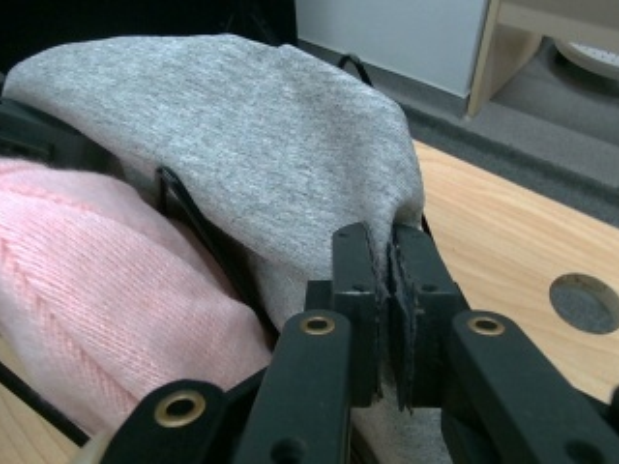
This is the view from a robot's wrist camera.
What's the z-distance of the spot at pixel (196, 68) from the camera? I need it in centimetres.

14.2

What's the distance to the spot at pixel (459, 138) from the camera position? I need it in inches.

52.6

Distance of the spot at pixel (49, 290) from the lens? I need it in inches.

3.8

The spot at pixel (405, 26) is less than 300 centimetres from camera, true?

yes

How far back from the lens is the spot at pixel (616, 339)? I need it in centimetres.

26.0

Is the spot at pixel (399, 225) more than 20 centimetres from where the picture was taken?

no

